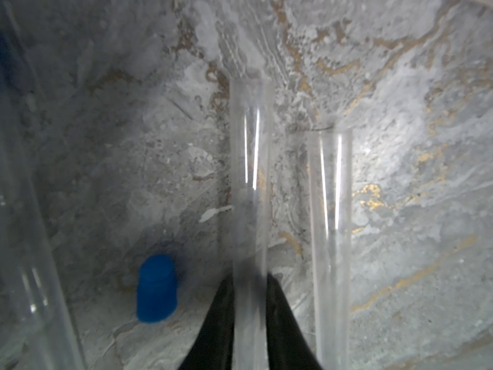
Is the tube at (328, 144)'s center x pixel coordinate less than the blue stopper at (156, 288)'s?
no

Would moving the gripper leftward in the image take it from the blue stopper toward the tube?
no

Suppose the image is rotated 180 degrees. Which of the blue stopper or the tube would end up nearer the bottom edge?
the tube

